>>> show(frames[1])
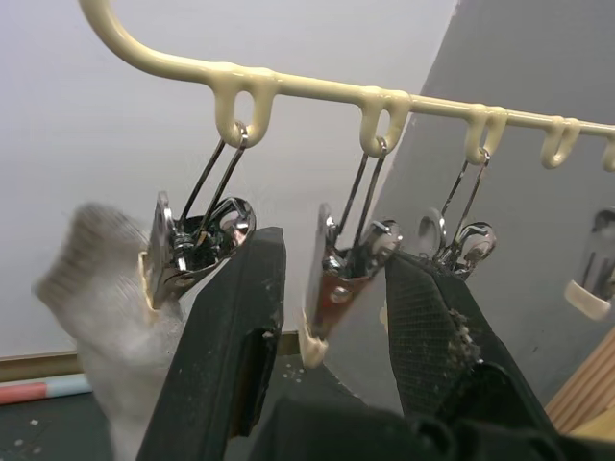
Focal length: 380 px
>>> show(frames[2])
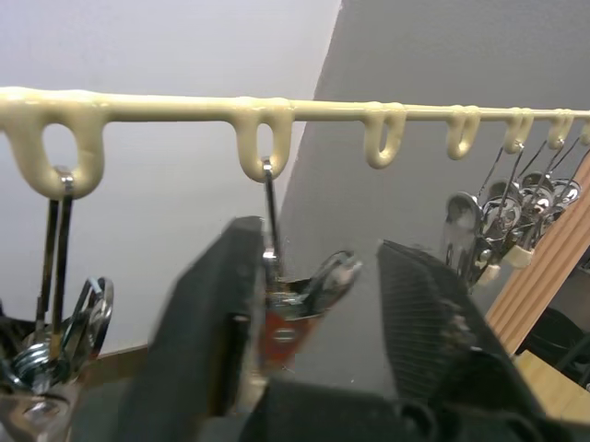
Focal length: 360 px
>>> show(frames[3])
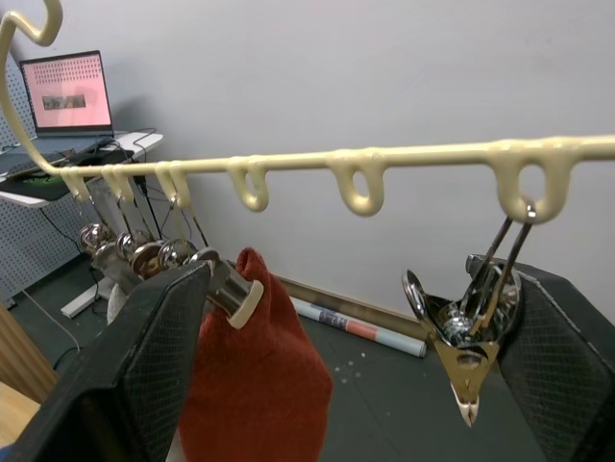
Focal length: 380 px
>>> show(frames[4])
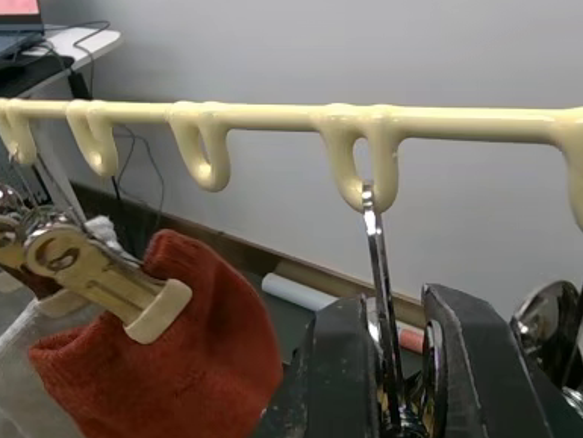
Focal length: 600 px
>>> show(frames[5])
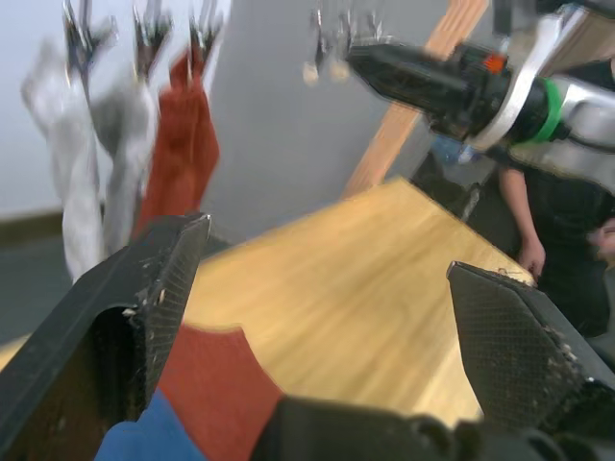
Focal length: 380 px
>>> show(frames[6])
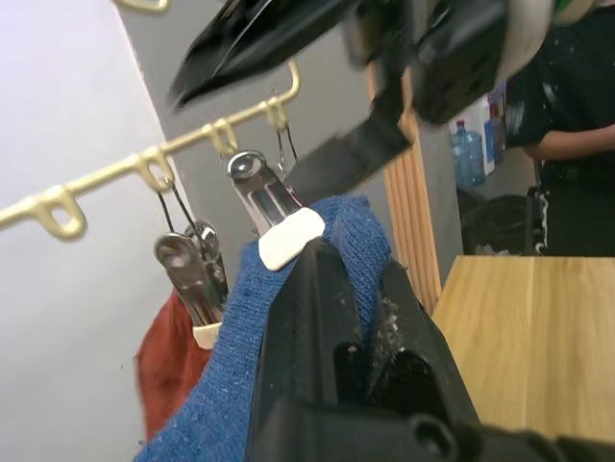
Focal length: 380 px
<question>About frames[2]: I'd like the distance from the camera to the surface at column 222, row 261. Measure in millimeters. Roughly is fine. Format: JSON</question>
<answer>{"value_mm": 74}</answer>
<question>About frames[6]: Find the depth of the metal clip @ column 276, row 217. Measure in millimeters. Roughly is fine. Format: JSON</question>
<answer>{"value_mm": 113}</answer>
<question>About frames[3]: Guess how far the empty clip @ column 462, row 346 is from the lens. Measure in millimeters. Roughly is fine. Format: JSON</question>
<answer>{"value_mm": 87}</answer>
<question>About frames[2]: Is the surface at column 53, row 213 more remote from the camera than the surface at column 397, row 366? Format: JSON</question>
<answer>{"value": true}</answer>
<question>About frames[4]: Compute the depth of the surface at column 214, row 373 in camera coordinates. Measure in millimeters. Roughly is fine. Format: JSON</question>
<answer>{"value_mm": 222}</answer>
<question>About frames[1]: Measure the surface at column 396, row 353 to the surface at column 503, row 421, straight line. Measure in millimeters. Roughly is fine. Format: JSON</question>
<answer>{"value_mm": 29}</answer>
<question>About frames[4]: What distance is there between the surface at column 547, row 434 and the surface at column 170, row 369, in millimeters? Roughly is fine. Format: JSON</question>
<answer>{"value_mm": 169}</answer>
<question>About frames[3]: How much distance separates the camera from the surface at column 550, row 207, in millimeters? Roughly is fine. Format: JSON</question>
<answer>{"value_mm": 75}</answer>
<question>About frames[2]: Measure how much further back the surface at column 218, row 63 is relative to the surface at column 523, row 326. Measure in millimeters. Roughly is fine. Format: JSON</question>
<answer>{"value_mm": 247}</answer>
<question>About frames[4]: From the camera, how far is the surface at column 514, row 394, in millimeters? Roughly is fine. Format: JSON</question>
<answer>{"value_mm": 66}</answer>
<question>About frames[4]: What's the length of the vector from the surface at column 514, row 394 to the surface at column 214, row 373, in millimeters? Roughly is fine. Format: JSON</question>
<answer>{"value_mm": 169}</answer>
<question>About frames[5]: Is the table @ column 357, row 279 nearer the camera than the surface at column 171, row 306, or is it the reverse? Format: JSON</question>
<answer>{"value": "surface at column 171, row 306"}</answer>
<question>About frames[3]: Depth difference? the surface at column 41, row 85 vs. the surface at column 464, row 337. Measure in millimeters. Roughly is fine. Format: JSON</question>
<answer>{"value_mm": 1043}</answer>
